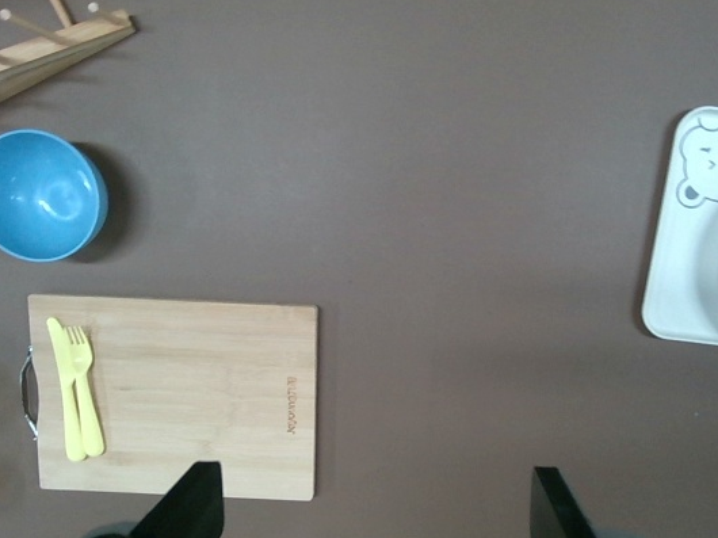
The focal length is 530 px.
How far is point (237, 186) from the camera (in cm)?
59.6
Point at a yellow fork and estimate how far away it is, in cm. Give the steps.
Pixel: (79, 346)
Endpoints: (76, 327), (96, 455)
Size in the image = √((96 - 76)² + (455 - 327)²) = 130 px
Physical size ≈ 15.5 cm
Distance from the camera = focal length × physical size / size in the image = 530 × 15.5 / 130 = 63.2 cm
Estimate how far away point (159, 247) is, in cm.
60.4
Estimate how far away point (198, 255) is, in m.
0.606
